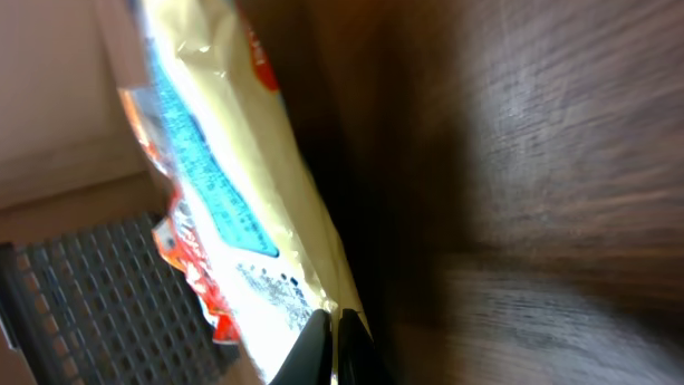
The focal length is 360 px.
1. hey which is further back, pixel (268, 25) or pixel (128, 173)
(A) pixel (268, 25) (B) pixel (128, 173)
B
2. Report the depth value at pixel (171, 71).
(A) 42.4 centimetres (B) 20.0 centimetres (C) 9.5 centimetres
C
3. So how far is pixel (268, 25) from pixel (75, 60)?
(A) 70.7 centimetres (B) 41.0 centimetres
A
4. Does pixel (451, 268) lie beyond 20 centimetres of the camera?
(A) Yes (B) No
B
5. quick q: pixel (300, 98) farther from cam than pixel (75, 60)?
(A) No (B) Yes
A
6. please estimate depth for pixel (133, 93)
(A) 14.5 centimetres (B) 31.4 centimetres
B
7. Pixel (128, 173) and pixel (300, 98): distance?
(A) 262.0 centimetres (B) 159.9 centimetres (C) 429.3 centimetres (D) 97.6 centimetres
D
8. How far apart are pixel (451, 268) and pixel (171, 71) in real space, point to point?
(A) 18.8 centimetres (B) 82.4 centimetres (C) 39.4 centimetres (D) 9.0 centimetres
D
